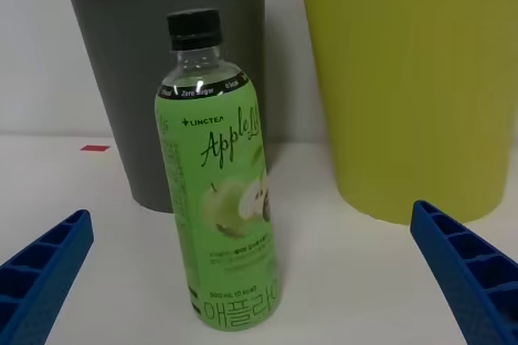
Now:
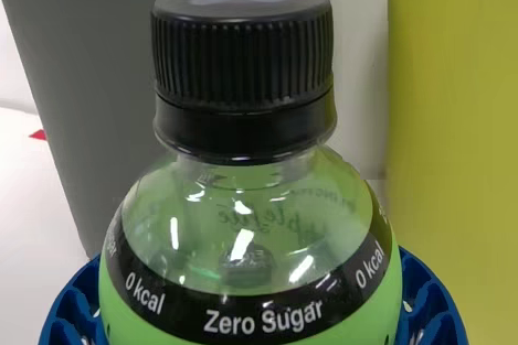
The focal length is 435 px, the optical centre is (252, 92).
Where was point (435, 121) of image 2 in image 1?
[335, 72]
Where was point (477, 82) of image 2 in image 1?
[346, 44]
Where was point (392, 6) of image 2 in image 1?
[308, 14]
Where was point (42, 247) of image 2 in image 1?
[109, 203]
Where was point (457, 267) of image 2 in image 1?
[365, 159]
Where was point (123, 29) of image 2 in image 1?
[160, 40]
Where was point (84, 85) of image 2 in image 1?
[139, 77]
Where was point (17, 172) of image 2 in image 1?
[80, 169]
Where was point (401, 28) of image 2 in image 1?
[312, 25]
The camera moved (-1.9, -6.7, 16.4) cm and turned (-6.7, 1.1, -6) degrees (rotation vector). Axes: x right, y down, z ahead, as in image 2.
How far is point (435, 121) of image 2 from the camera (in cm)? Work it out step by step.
In image 1: (335, 72)
Lens distortion: small
Corrected for the turn = (335, 72) rotated by (6.7, -1.1, 6) degrees = (332, 29)
Shift in x = 332 - 435 = -103 px
Pixels from centre = 332 - 252 = 80 px
Depth = (focal length × move right - pixels from centre × move ahead) / shift = (435 × (-1.9) - 80 × 16.4) / (-103) = (-826.5 - 1312) / (-103) = -2138.5 / (-103) = 20.8 cm
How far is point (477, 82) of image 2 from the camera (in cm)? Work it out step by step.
In image 1: (346, 44)
Lens distortion: small
Corrected for the turn = (346, 44) rotated by (6.7, -1.1, 6) degrees = (346, 2)
Shift in x = 346 - 477 = -131 px
Pixels from centre = 346 - 252 = 94 px
Depth = (focal length × move right - pixels from centre × move ahead) / shift = (435 × (-1.9) - 94 × 16.4) / (-131) = (-826.5 - 1541.6) / (-131) = -2368.1 / (-131) = 18.1 cm
